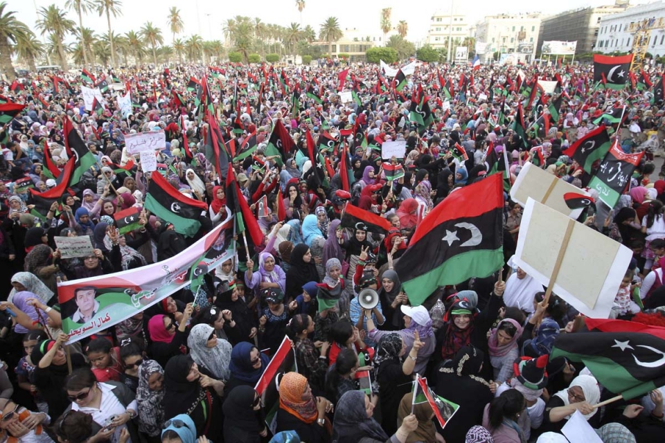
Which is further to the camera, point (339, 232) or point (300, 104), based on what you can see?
point (300, 104)

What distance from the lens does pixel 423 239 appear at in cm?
392

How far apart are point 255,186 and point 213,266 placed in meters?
3.31

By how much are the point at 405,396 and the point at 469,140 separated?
372 inches

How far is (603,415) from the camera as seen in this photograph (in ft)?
10.3

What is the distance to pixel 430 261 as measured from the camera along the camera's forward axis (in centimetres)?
388

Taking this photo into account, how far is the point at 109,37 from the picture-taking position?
55.9 m

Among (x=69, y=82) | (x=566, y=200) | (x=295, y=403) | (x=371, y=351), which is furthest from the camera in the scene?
(x=69, y=82)

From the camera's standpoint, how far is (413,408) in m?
2.63

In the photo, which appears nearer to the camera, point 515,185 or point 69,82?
point 515,185

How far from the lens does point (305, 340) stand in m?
3.75

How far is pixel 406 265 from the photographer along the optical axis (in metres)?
3.94

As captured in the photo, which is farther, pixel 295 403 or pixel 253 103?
pixel 253 103

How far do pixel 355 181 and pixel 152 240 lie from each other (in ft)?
14.2

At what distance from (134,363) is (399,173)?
531cm

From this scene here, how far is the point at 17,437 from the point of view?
2744 millimetres

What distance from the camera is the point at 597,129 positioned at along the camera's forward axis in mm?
7273

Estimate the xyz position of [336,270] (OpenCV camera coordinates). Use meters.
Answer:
(0.04, 0.52, 4.24)

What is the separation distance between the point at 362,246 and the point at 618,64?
14.5 metres

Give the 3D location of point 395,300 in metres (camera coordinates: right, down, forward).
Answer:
(0.68, 0.85, 4.31)

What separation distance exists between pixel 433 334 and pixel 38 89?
28.7 meters

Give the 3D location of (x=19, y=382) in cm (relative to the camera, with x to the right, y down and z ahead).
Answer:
(-283, 146, 364)

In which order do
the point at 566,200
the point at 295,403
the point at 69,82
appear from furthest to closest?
the point at 69,82, the point at 566,200, the point at 295,403
